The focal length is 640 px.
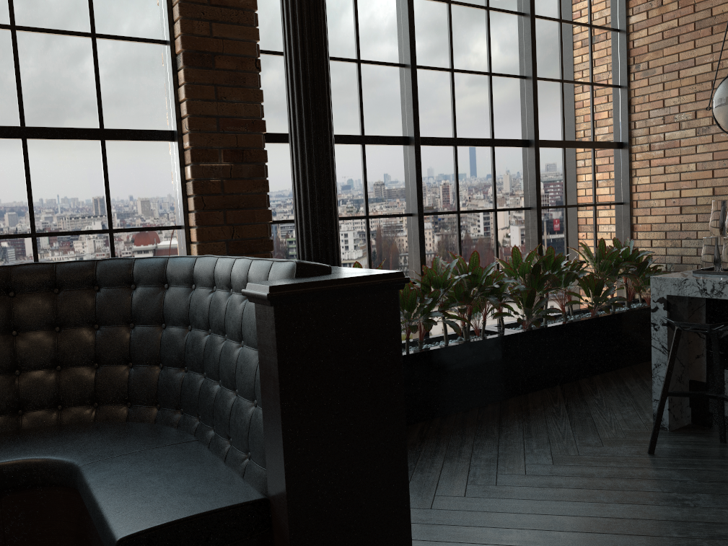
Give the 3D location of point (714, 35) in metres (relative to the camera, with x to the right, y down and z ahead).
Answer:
(2.84, -1.92, 5.17)

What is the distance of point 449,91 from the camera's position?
4854 millimetres

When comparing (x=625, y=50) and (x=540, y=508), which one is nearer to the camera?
(x=540, y=508)

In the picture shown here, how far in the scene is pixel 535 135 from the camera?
525 centimetres

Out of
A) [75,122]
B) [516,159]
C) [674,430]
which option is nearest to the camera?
[75,122]

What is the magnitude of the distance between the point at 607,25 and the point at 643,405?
138 inches

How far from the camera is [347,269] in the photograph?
220 centimetres

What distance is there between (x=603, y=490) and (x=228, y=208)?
2.49m

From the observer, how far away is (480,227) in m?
5.08

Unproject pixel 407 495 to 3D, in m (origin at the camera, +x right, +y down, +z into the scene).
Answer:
(0.14, 0.72, 2.06)

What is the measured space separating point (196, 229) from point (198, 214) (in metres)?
0.09

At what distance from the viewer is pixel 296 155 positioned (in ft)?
9.25

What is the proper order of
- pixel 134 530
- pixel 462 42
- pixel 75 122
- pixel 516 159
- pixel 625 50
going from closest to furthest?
pixel 134 530 → pixel 75 122 → pixel 462 42 → pixel 516 159 → pixel 625 50

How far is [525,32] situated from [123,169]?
3406 mm

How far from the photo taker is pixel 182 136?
12.2 feet

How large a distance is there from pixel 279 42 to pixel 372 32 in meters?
0.74

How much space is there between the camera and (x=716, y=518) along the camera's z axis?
8.74ft

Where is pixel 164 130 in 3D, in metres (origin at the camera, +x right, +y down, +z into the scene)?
(-1.16, -0.83, 3.73)

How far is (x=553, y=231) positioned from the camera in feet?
18.1

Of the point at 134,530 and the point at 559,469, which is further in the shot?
the point at 559,469

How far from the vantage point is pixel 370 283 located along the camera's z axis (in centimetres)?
192

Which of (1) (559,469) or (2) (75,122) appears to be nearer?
(1) (559,469)

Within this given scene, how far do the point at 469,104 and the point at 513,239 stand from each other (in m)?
1.16
